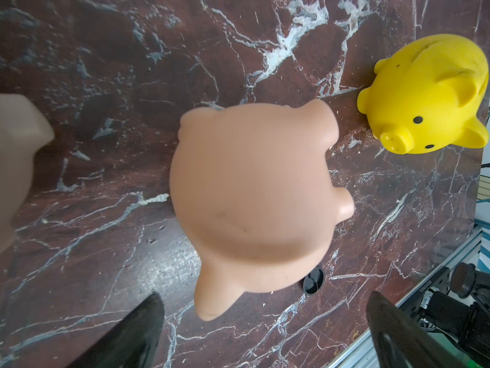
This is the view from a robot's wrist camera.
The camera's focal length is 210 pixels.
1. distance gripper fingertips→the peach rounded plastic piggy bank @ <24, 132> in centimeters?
13.7 cm.
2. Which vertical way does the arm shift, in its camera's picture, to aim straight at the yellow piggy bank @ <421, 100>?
Up.
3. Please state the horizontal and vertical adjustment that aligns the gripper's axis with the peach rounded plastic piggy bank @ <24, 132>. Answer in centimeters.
Left 11.6 cm, then up 6.4 cm.
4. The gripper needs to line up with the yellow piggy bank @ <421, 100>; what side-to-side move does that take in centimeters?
Right 14.7 cm.
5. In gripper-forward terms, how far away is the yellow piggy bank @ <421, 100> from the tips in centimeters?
14.2 cm.
